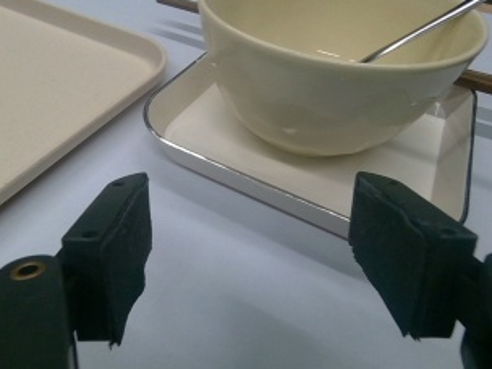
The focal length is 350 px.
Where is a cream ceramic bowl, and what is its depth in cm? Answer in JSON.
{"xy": [288, 29], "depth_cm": 20.7}
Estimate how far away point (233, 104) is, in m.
0.163
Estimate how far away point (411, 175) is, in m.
0.176
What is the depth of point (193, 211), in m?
0.157
